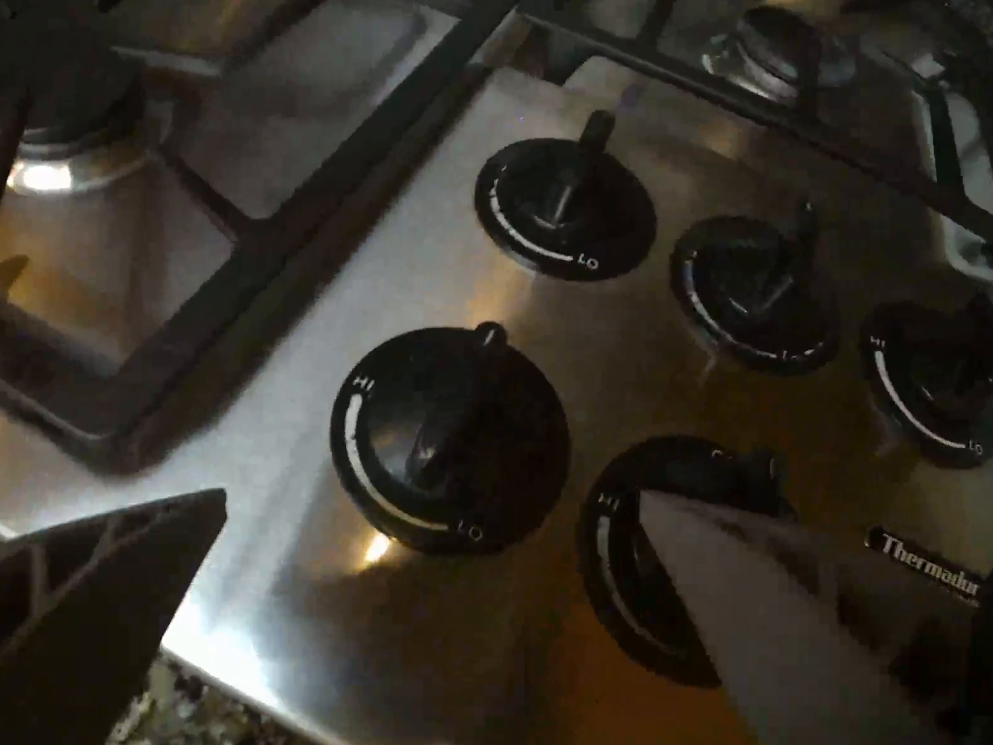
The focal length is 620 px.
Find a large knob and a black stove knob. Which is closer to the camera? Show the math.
Large knob: pixel (936, 368), depth ≈ 19.4 cm
Black stove knob: pixel (446, 421), depth ≈ 17.2 cm
Depths: 17.2 < 19.4
Closer: black stove knob
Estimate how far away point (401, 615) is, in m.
0.151
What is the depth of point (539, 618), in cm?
15.3
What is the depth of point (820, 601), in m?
0.071
